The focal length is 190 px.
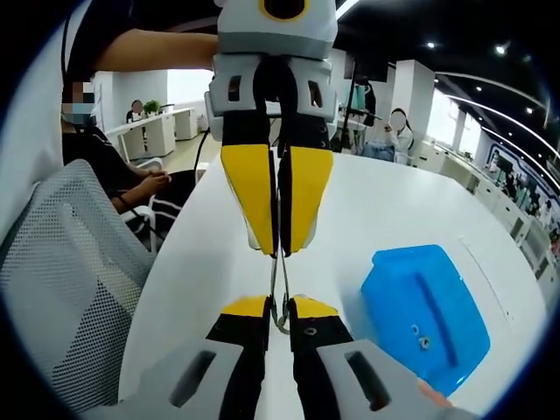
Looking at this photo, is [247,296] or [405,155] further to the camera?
[405,155]

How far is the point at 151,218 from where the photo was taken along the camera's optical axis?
0.492 m

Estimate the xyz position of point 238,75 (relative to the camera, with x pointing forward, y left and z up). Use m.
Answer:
(0.085, 0.025, 0.082)

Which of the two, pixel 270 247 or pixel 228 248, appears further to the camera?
pixel 228 248

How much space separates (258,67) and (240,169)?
0.074 meters

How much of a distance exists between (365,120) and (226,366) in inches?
96.88

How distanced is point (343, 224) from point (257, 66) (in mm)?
250

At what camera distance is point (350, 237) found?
0.258m

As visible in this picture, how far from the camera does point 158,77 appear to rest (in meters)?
2.818

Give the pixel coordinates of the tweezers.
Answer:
(286, 277)

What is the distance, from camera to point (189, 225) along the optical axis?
25.1cm

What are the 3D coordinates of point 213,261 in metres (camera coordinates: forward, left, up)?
(0.205, 0.081, -0.056)

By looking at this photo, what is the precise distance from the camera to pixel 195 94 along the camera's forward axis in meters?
3.302

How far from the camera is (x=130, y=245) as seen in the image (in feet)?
0.539

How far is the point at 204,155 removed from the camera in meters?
2.630

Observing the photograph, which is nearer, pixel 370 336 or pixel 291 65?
pixel 291 65

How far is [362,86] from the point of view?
4.388 feet

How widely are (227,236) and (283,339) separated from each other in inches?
5.94
